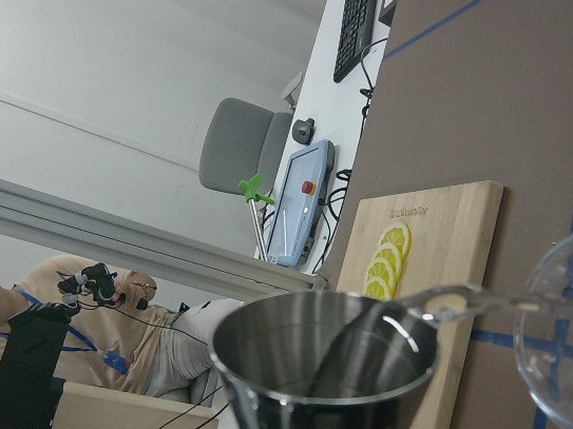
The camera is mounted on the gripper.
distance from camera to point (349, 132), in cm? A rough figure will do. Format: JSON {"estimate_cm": 109}
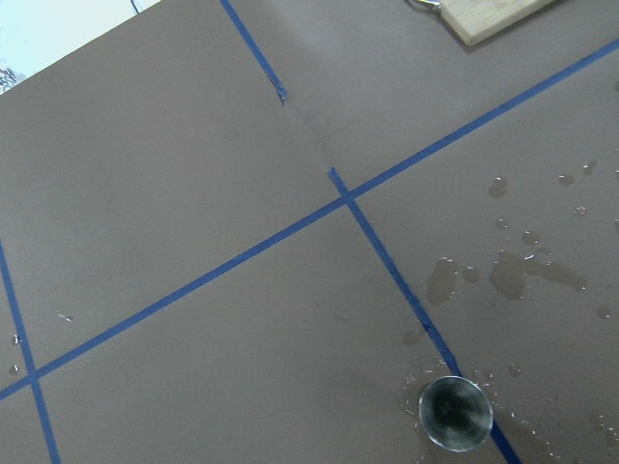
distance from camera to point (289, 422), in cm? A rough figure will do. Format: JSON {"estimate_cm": 43}
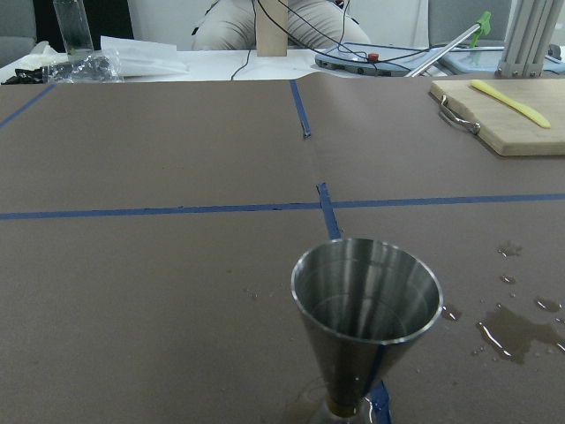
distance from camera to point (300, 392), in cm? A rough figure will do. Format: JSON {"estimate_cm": 23}
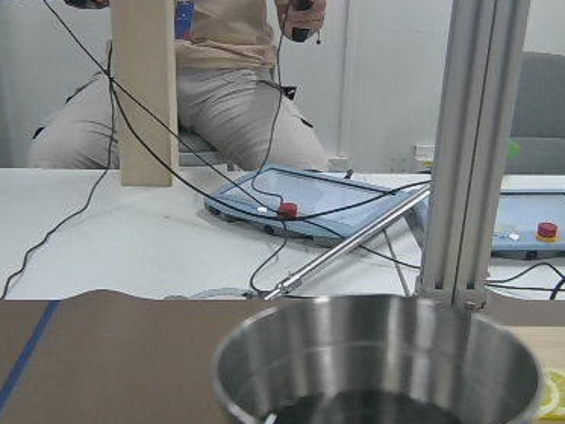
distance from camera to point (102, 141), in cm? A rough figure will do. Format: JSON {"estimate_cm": 146}
